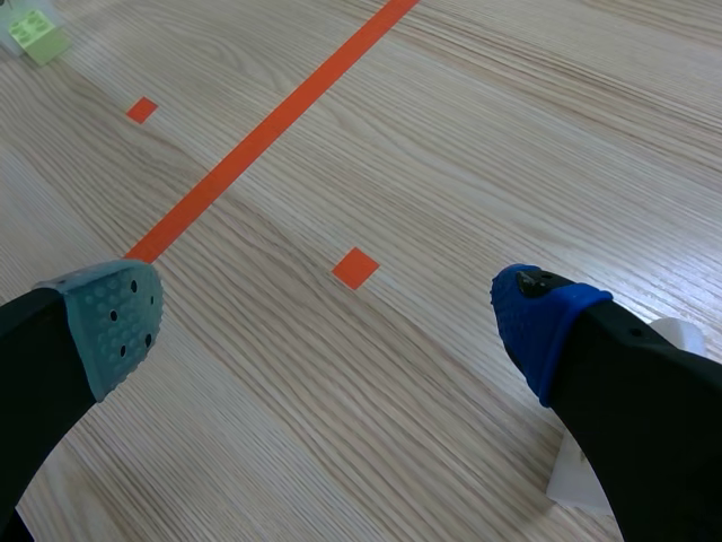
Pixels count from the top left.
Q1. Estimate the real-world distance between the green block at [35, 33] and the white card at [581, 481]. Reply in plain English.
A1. Close to 0.490 m.

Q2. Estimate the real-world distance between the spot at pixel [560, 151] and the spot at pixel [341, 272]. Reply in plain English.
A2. Close to 0.146 m.

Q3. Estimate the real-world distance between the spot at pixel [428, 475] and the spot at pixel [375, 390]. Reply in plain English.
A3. Close to 0.046 m.

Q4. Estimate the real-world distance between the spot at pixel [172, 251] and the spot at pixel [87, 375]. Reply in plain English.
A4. Close to 0.200 m.

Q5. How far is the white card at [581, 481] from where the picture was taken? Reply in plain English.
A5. That's 0.174 m.

